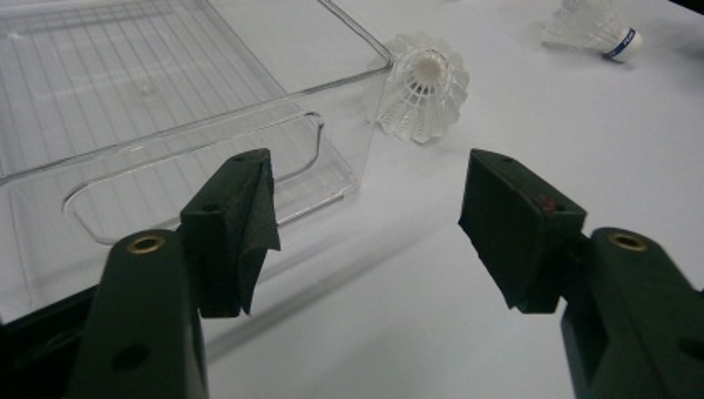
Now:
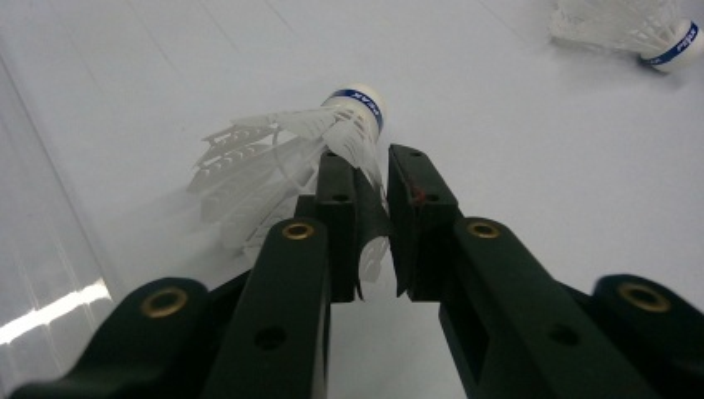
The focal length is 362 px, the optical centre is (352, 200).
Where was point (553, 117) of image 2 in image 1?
[548, 82]
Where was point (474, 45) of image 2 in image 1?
[493, 46]
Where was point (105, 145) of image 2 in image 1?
[295, 82]
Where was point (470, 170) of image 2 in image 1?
[498, 103]
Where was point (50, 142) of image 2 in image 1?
[268, 80]
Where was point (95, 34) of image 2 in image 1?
[277, 35]
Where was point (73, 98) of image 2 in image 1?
[274, 62]
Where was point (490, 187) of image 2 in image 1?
[511, 111]
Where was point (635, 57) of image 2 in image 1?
[599, 53]
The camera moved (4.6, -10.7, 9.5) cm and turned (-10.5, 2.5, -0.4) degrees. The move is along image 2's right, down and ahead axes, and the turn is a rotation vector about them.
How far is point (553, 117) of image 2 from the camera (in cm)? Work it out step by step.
Same point in image 1: (548, 82)
Lens distortion: small
Without the rotation = (548, 82) rotated by (10.5, -2.5, 0.4) degrees = (544, 8)
Parallax in y = 8 − 117 = -109 px
Pixels from centre = 8 − 200 = -192 px
Depth = (focal length × move down − pixels from centre × move ahead) / parallax = (362 × (-10.7) − (-192) × 9.5) / (-109) = (-3873.4 − (-1824)) / (-109) = -2049.4 / (-109) = 18.8 cm
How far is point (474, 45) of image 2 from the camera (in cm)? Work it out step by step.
Same point in image 1: (493, 46)
Lens distortion: small
Without the rotation = (493, 46) rotated by (10.5, -2.5, 0.4) degrees = (490, -35)
Parallax in y = -35 − 45 = -80 px
Pixels from centre = -35 − 200 = -235 px
Depth = (focal length × move down − pixels from centre × move ahead) / parallax = (362 × (-10.7) − (-235) × 9.5) / (-80) = (-3873.4 − (-2232.5)) / (-80) = -1640.9 / (-80) = 20.5 cm
